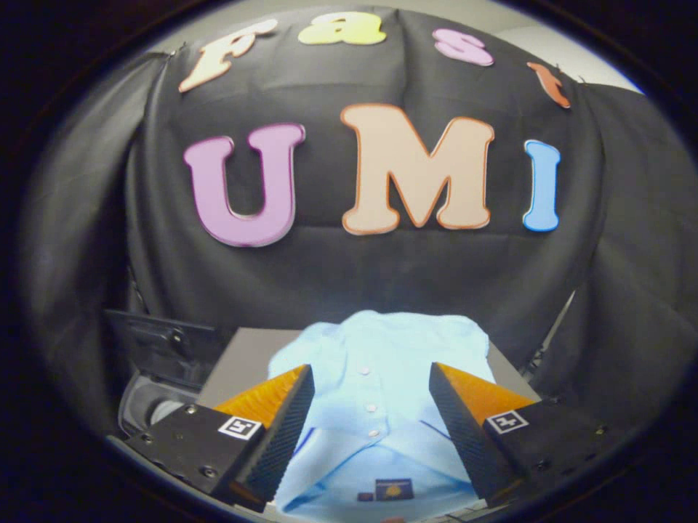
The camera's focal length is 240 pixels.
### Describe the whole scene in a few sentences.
A light blue buttoned garment lies on a grey surface between the two black and orange fingers of a gripper. Behind it hangs a black cloth decorated with colourful letters that spell "Fast UMI". The fisheye view is dark around its edges.

### i need the depth for pixel (x=275, y=214)
In cm, please.
49.8

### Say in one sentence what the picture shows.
A fisheye view shows a two-fingered gripper over a light blue shirt-like garment, with a black curtain bearing large coloured letters behind it.

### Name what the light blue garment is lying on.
A grey surface

### Checking: how far is the point located at (x=245, y=357) from my camera right now? In cm, please.
27.6

